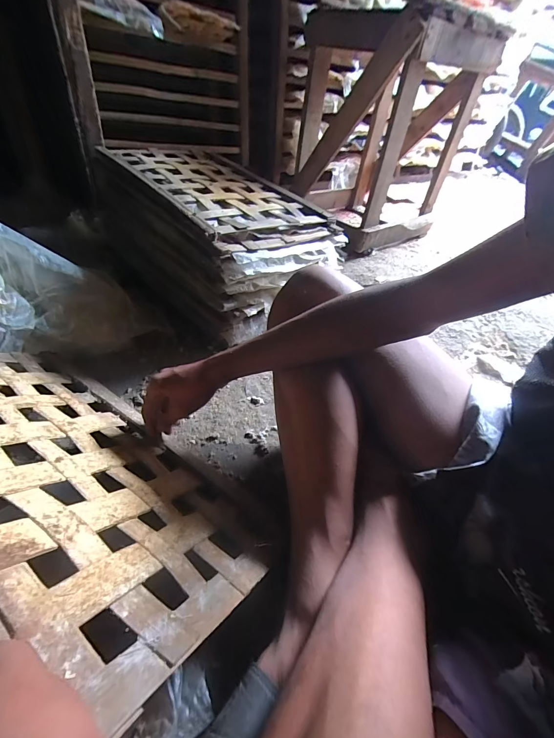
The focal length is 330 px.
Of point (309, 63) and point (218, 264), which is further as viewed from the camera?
point (309, 63)

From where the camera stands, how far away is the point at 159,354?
2.154 feet

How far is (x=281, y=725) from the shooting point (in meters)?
0.212

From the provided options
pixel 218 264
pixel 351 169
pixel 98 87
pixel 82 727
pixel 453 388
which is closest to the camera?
pixel 82 727

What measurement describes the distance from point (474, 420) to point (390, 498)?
122mm

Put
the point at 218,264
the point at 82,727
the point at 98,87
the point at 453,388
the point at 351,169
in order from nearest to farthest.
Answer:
1. the point at 82,727
2. the point at 453,388
3. the point at 218,264
4. the point at 98,87
5. the point at 351,169

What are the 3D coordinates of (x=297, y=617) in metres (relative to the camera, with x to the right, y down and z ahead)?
(0.018, 0.225, 0.301)

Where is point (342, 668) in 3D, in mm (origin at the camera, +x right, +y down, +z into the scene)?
(44, 202, 223)

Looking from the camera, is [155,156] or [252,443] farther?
[155,156]

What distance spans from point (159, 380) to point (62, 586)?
24.4 centimetres

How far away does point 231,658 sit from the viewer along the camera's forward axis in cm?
33.3

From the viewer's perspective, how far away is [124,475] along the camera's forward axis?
0.385 meters

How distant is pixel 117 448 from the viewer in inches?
17.01

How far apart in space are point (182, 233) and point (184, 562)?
54.1 centimetres

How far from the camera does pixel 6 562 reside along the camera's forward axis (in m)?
0.233

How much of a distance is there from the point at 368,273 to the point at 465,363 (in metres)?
0.462

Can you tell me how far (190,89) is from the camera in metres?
1.185

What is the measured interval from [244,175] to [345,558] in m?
0.890

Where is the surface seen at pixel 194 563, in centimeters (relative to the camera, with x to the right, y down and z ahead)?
(-7.7, 18.1, 30.7)

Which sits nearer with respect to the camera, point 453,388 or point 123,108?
point 453,388

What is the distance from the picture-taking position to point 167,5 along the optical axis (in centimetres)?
95.9

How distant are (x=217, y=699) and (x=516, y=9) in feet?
8.988

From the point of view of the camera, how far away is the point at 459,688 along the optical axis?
22.9 centimetres
